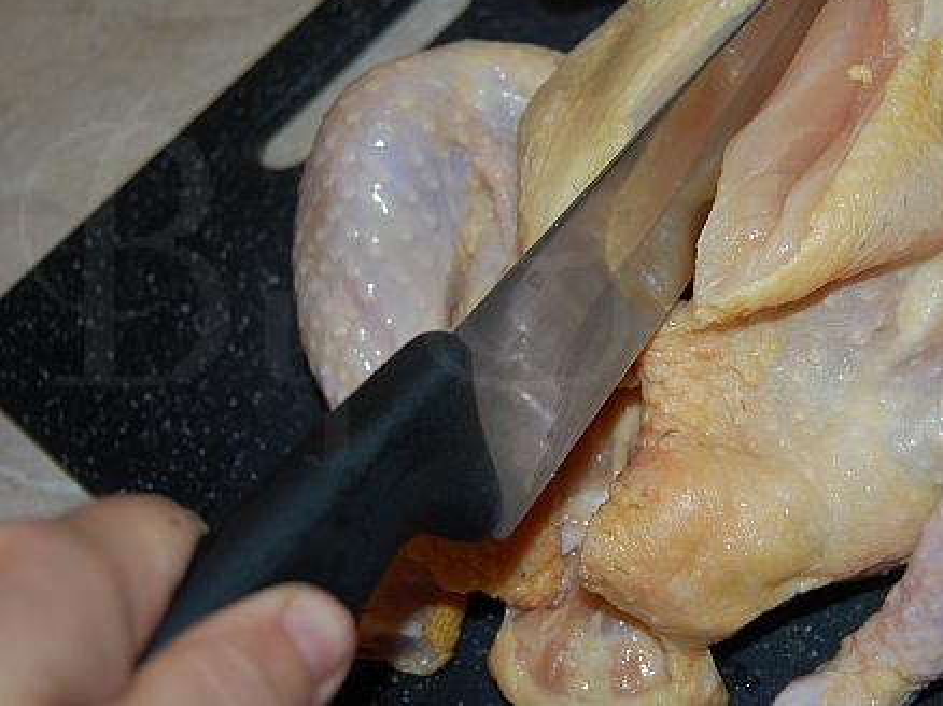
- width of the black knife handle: 0.030m
